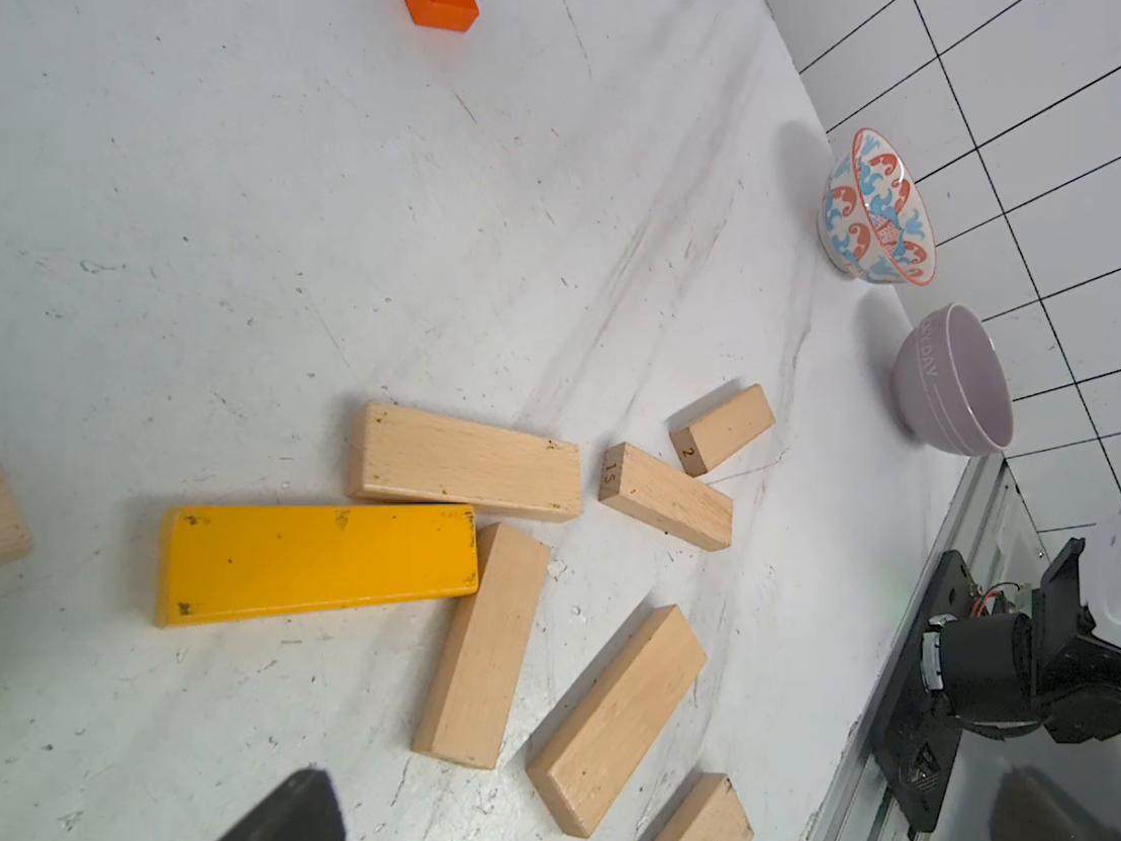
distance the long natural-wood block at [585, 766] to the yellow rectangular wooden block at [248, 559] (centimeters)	13.6
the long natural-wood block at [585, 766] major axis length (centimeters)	9.1
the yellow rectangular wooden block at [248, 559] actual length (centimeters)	9.1
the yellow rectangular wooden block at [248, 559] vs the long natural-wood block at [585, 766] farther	long natural-wood block
